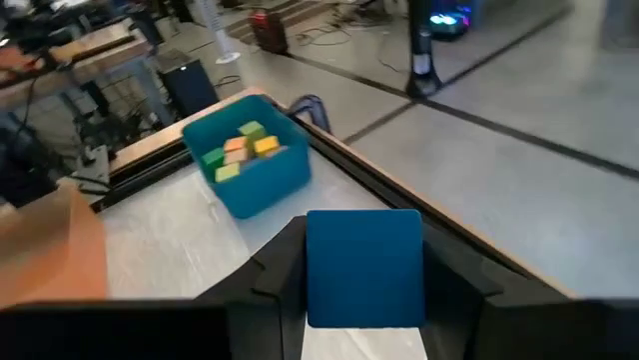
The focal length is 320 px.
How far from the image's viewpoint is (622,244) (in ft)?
3.555

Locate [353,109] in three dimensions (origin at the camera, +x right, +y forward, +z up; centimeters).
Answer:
(24.3, 219.4, 46.9)

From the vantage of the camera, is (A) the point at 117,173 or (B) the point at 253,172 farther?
(A) the point at 117,173

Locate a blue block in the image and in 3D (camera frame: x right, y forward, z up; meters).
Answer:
[364, 269], at (0.012, 0.082, -0.023)

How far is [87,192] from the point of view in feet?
1.567

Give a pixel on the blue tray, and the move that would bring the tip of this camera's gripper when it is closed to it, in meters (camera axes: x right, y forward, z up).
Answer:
(262, 185), offset (-0.073, 0.257, 0.011)

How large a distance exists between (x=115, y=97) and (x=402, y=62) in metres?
2.483

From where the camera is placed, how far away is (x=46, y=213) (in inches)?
17.32

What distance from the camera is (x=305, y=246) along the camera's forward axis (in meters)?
0.088

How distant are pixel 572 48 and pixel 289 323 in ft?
9.107

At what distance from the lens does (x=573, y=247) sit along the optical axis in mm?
1116

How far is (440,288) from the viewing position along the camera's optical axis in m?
0.075

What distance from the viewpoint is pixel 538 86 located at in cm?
186.3

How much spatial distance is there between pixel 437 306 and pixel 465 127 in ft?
6.093

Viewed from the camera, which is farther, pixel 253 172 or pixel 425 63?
pixel 425 63

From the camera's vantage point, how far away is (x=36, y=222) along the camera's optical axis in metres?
0.438

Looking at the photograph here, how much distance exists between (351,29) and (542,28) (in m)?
1.747

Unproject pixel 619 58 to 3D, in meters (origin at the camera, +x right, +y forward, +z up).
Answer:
(1.777, 1.896, 0.708)
